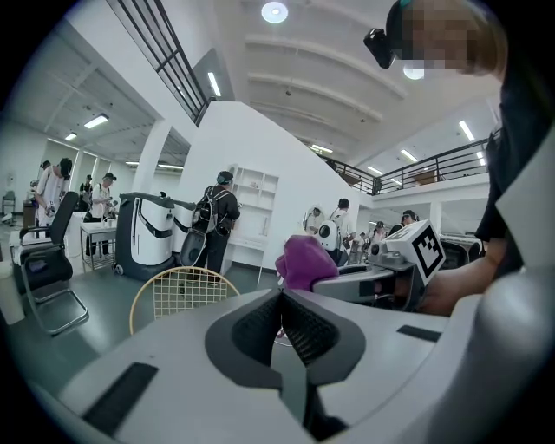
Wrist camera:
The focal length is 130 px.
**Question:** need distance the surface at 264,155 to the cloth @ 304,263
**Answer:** 2.78 m

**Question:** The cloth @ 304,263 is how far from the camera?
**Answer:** 0.16 m

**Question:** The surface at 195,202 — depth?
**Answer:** 2.37 m

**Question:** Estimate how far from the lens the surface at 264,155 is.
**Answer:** 2.50 m

